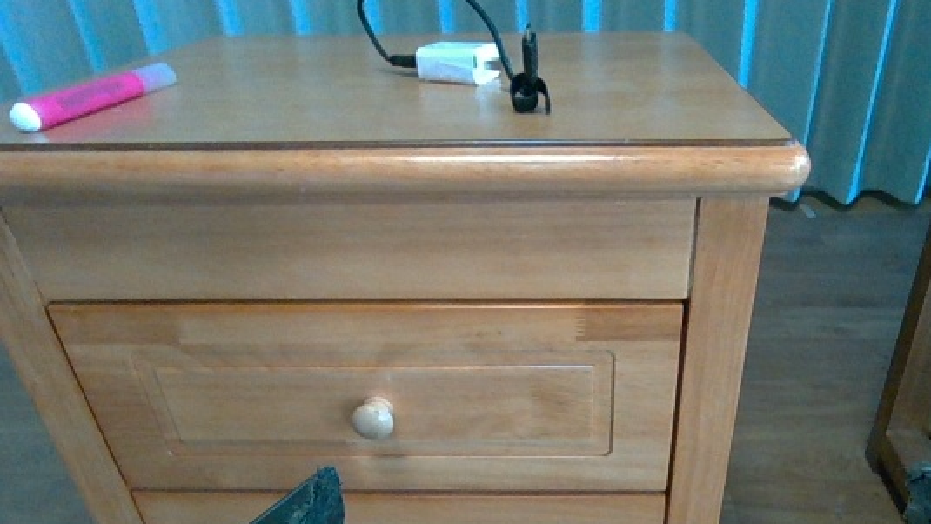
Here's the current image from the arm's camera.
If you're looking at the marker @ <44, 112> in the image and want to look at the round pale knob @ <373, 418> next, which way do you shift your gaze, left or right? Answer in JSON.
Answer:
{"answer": "right"}
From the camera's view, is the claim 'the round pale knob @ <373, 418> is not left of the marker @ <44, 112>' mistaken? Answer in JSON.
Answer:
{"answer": "no"}
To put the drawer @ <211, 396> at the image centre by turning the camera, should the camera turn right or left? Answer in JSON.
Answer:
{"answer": "left"}
